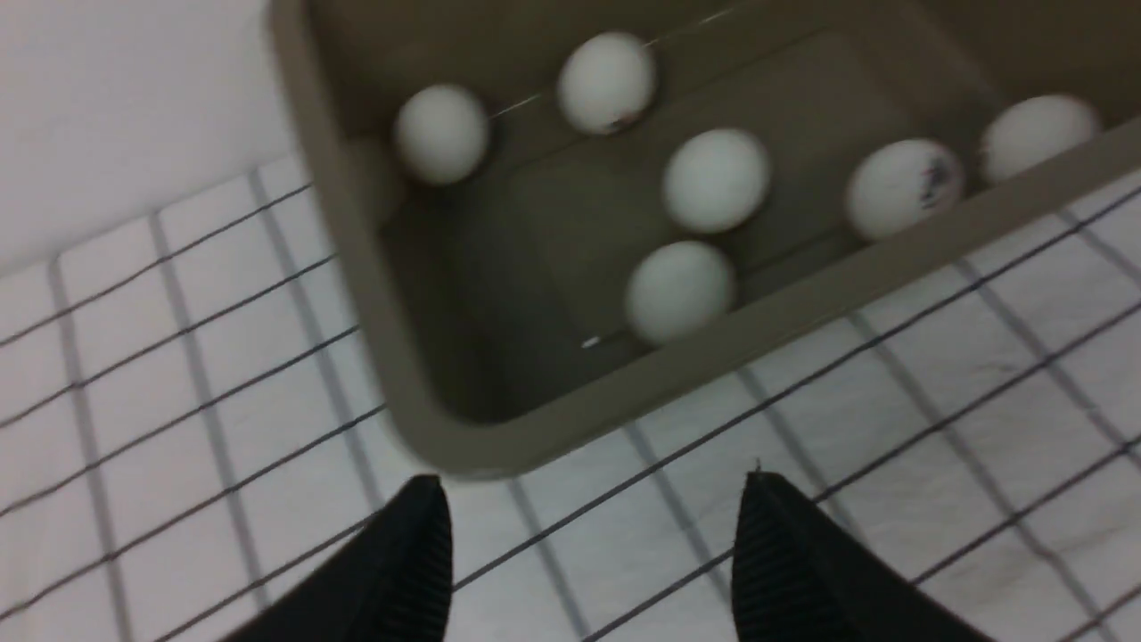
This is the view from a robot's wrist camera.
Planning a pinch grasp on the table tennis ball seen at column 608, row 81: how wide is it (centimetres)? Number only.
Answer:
4.5
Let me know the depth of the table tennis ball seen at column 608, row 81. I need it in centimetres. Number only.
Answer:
33.9
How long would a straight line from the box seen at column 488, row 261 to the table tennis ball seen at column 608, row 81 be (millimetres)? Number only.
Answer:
91
